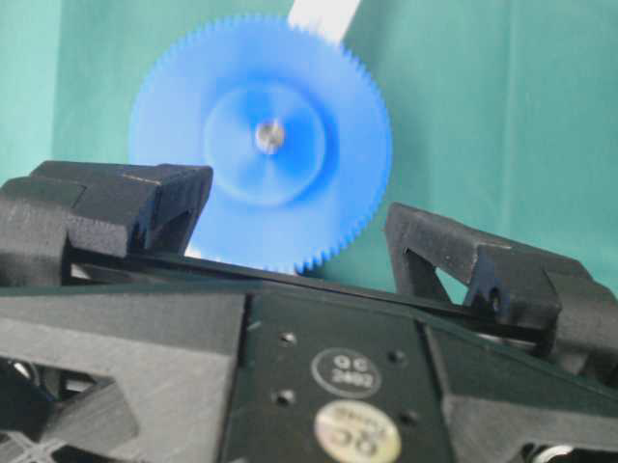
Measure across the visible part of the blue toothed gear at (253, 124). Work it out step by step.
Actual size: about 12.6 cm
Opposite edges: (191, 34), (340, 248)
Size in the image = sqrt((340 - 191)^2 + (248 - 34)^2) = 261 px
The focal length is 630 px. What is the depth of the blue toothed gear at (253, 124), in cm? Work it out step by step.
Depth = focal length * actual size / size in the image = 630 * 12.6 / 261 = 30.4 cm
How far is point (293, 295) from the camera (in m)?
0.099
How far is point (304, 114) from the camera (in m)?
0.300
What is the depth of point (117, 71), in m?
0.308
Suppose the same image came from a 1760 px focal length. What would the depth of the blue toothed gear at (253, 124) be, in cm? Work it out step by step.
Depth = focal length * actual size / size in the image = 1760 * 12.6 / 261 = 85.0 cm
